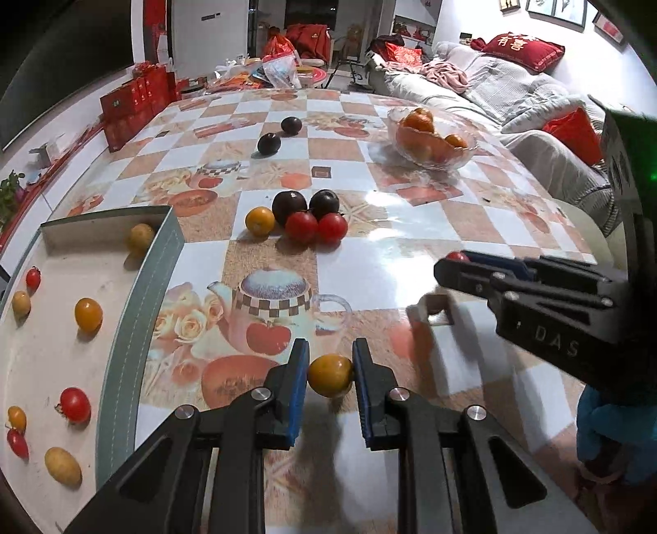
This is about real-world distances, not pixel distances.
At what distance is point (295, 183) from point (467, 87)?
2.055m

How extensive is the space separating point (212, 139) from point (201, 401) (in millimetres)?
327

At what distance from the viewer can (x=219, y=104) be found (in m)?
0.378

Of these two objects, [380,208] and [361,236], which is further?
[380,208]

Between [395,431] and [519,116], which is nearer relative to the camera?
[395,431]

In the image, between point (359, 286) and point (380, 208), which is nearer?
point (359, 286)

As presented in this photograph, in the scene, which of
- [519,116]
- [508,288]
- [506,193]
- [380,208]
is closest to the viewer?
[508,288]

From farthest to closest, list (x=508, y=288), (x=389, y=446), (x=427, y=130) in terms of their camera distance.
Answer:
(x=427, y=130)
(x=508, y=288)
(x=389, y=446)

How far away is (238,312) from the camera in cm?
15.0

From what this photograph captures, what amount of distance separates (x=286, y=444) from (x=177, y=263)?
0.155 metres

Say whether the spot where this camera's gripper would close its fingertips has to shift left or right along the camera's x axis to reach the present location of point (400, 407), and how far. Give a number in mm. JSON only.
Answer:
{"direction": "right", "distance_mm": 23}

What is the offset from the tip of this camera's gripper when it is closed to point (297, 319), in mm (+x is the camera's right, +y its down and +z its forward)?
(-20, -11, 22)

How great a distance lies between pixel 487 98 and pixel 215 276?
202.0cm

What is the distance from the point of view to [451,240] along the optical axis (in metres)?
0.208

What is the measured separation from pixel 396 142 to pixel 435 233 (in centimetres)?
14.3

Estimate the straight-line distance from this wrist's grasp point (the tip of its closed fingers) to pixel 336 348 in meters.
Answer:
0.015

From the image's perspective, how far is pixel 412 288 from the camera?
175mm

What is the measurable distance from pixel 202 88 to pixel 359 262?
975mm

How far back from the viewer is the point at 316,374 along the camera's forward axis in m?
0.109

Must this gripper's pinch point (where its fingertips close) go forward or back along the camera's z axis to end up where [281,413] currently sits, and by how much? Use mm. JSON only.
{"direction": "back", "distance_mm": 58}

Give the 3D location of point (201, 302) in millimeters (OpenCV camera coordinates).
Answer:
(-84, 14, 150)

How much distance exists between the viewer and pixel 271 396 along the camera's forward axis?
3.05 inches

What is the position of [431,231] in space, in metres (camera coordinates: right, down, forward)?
(0.091, -0.044, 0.212)

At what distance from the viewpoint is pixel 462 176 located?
29.0 cm

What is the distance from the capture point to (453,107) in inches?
38.18

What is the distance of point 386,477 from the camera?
0.101 metres

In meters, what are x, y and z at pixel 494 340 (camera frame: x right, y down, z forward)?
(0.120, 0.044, 0.155)
